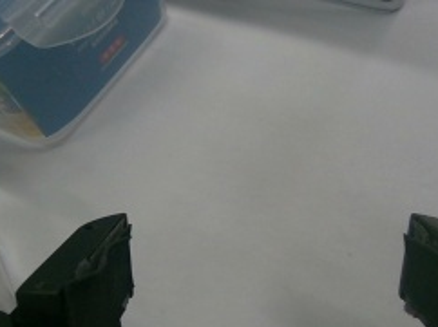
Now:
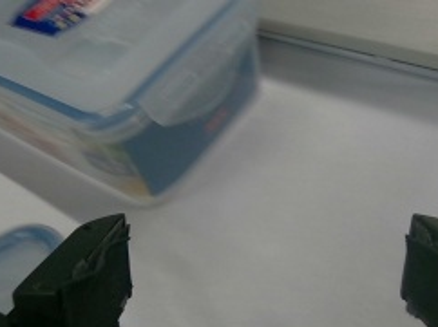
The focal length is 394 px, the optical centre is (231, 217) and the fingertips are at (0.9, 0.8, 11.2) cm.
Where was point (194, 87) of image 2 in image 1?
[75, 3]
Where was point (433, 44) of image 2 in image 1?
out of view
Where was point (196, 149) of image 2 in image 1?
[92, 81]
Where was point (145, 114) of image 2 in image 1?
[12, 31]
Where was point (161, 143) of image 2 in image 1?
[46, 73]
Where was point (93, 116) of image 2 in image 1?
out of view
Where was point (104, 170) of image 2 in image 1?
out of view
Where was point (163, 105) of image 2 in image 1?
[37, 23]
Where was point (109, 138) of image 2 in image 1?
out of view
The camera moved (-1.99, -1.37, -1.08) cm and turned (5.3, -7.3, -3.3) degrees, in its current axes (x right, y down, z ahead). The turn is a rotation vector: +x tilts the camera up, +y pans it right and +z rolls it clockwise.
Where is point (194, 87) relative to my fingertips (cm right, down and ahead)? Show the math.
In image 1: (75, 3)
Lens distortion: small
Corrected for the turn = (75, 3) rotated by (-5.3, 7.3, 3.3) degrees = (146, 49)
Disparity in x = 146 - 194 = -48 px
Pixels from centre = 146 - 231 = -85 px
Depth = (focal length × move right - pixels from centre × move ahead) / disparity = (394 × (-1.99) - (-85) × (-1.08)) / (-48) = (-784.06 - 91.8) / (-48) = -875.86 / (-48) = 18.2 cm
Right of the camera = (x - centre x) × depth / focal length = (194 - 231) × 18.2 / 394 = -1.7 cm
Down from the camera = (y - centre y) × depth / focal length = (87 - 217) × 18.2 / 394 = -6.0 cm
Offset = (right, down, depth) - fingertips = (-1.7, -6.0, 18.2) - (0.9, 0.8, 11.2) = (-2.6, -6.8, 7.0) cm
Would the fingertips close on that exact spot? no
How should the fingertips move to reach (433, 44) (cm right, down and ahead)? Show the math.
In image 1: out of view, so can't triangulate
Depth by eye ≈ 22.5 cm
Right of the camera = (x - centre x) × depth / focal length = (433 - 231) × 22.5 / 394 = 11.5 cm
Down from the camera = (y - centre y) × depth / focal length = (44 - 217) × 22.5 / 394 = -9.9 cm
Offset = (right, down, depth) - fingertips = (11.5, -9.9, 22.5) - (0.9, 0.8, 11.2) = (10.6, -10.7, 11.3) cm
Would the fingertips close on that exact spot? no
